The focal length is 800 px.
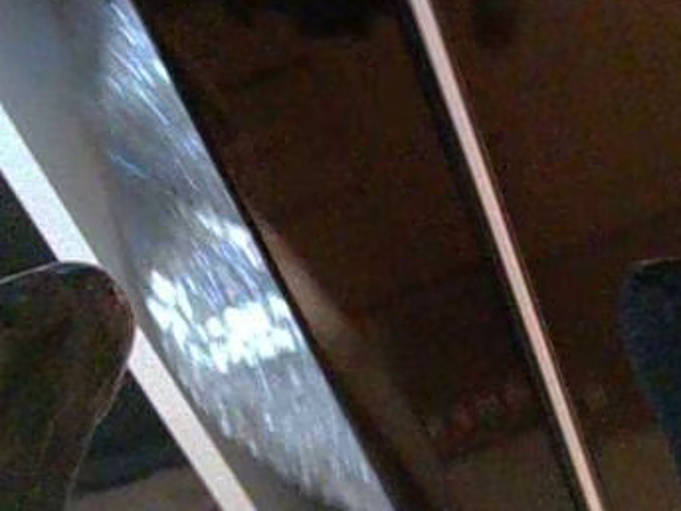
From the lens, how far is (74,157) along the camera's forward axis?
36.9 cm

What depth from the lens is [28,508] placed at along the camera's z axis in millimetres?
75

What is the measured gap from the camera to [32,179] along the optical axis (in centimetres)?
34.9

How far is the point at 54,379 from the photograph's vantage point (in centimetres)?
8.1

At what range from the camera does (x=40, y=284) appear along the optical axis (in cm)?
8.8

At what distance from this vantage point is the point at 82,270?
0.096 m

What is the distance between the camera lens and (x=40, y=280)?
8.9 cm

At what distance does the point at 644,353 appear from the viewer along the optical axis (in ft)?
0.301
